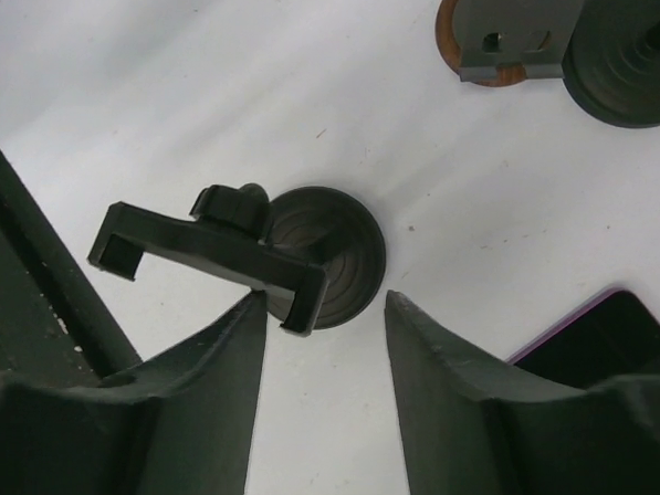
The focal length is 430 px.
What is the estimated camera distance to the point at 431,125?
33.8 cm

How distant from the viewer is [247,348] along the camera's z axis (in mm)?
117

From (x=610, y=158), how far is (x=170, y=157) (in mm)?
348

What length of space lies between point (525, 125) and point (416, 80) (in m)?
0.09

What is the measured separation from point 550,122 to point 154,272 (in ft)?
1.12

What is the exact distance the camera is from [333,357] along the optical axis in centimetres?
34.7

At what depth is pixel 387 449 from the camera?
1.121 ft

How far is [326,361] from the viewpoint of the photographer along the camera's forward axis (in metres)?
0.35

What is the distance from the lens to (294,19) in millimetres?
352

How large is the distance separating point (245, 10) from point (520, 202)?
0.889 ft

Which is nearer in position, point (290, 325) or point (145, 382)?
point (145, 382)

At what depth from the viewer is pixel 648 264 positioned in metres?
0.32

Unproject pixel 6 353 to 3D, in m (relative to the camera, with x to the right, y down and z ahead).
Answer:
(-0.289, 0.094, 0.380)

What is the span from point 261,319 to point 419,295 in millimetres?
217

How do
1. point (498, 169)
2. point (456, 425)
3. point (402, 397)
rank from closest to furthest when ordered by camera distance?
point (456, 425) → point (402, 397) → point (498, 169)

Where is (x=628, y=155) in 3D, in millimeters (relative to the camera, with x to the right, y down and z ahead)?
(222, -69, 320)

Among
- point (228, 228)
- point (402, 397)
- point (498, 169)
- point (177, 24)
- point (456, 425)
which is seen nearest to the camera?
point (456, 425)

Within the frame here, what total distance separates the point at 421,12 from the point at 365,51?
0.05 m

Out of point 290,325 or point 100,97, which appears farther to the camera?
point 100,97

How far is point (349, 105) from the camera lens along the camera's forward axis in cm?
34.6

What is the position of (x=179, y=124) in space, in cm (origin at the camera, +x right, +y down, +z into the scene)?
(-12.7, -10.4, 36.4)

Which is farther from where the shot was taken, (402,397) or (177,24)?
(177,24)

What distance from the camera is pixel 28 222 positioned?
0.39 meters
